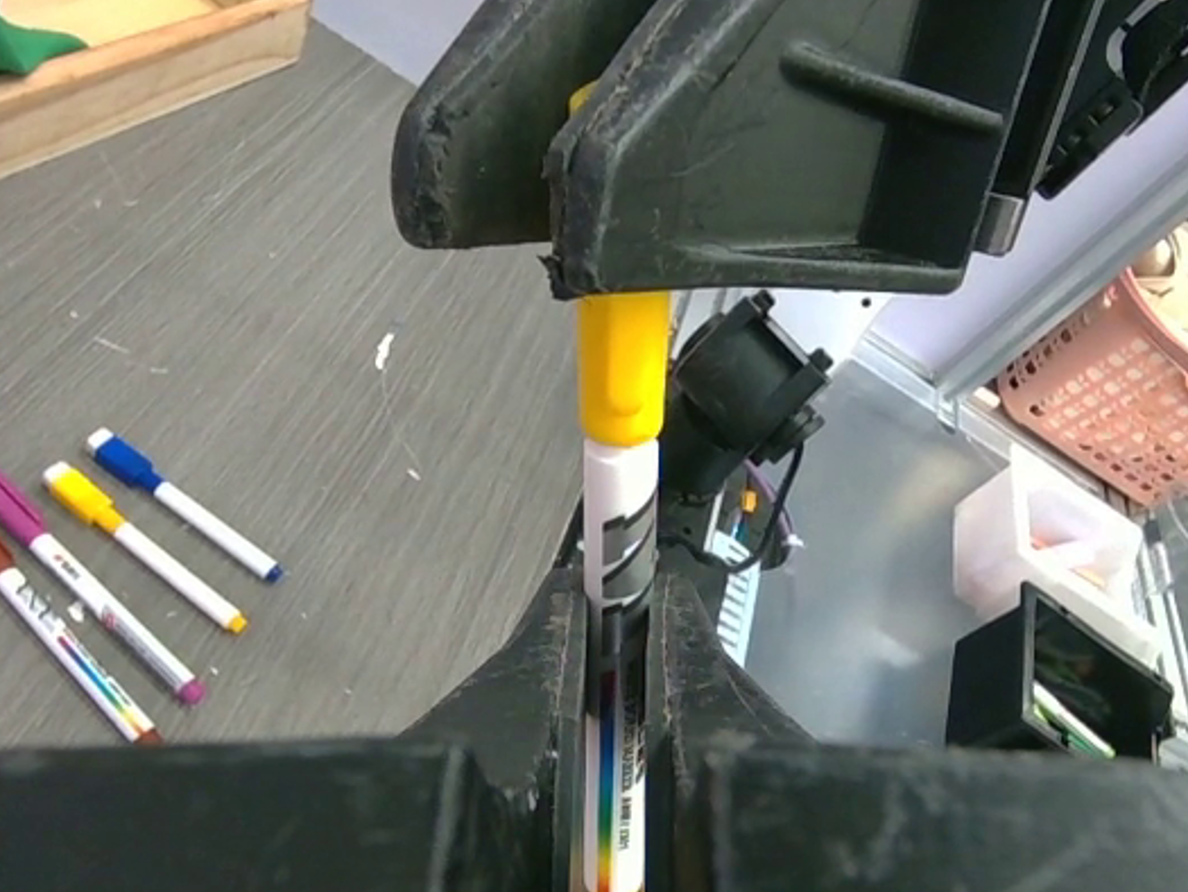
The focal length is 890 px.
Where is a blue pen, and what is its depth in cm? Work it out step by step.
Position in the image: (112, 451)
Edges: (89, 437), (281, 574)
Span in pixels = sqrt((281 - 89)**2 + (574 - 437)**2) = 236 px
Real span ~ 11.1 cm
Distance = focal length * real span / span in pixels = 890 * 11.1 / 236 = 41.9 cm
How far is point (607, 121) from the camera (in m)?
0.08
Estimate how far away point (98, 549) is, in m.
0.41
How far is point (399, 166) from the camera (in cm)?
8.5
